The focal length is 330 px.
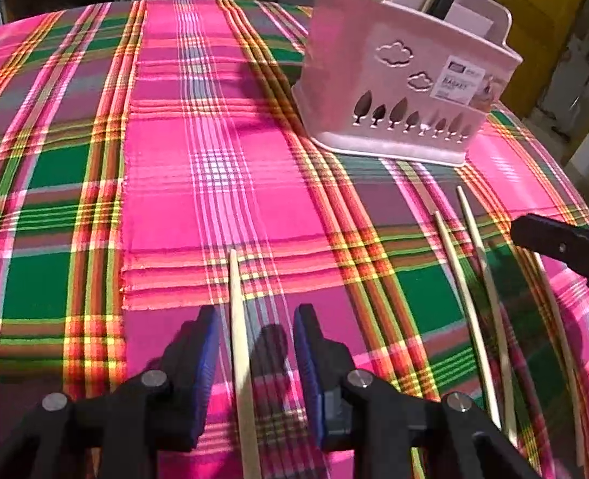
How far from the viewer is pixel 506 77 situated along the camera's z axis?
0.620 ft

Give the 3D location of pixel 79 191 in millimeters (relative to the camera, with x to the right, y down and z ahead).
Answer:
(-117, -26, 154)

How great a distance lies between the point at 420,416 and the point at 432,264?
124 millimetres

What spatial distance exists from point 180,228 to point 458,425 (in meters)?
0.143

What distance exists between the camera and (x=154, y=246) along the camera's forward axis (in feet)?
0.486

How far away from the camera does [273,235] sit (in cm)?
16.9

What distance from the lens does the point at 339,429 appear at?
0.070m

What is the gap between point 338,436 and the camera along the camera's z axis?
6.9 cm

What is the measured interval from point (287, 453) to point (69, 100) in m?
0.272

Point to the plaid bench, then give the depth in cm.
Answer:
[43,181], 15.1 cm

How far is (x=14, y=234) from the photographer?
12.8cm

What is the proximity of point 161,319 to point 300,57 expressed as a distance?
0.300 m

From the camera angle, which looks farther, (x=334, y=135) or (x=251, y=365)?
(x=334, y=135)

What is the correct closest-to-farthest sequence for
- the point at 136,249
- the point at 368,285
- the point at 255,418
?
the point at 255,418
the point at 136,249
the point at 368,285

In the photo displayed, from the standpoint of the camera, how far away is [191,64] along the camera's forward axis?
25.9 centimetres

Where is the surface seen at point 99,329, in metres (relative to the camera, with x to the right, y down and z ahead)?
(-0.080, 0.038, 0.118)

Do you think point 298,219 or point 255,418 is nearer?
point 255,418

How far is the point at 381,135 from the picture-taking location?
22.3cm
